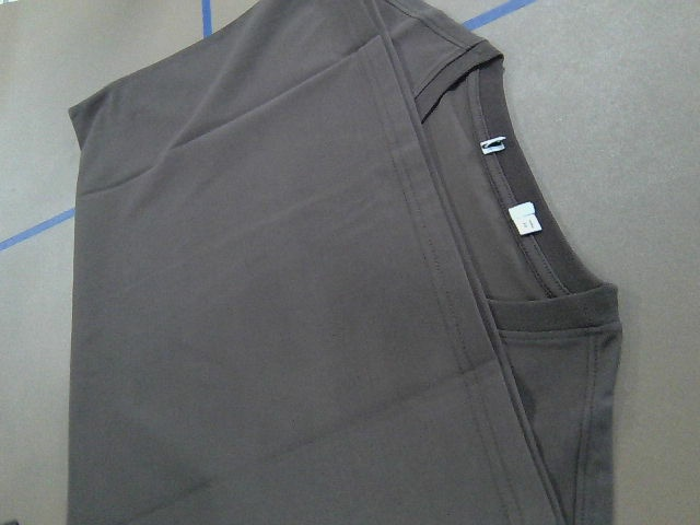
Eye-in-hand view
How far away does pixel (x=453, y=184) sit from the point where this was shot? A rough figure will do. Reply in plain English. Roughly 316 mm.
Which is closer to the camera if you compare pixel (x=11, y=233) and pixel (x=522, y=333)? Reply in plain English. Looks like pixel (x=522, y=333).
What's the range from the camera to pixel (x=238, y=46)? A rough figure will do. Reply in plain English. Roughly 456 mm.
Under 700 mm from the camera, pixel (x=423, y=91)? yes
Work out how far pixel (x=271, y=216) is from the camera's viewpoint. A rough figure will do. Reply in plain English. Somewhere near 372 mm.
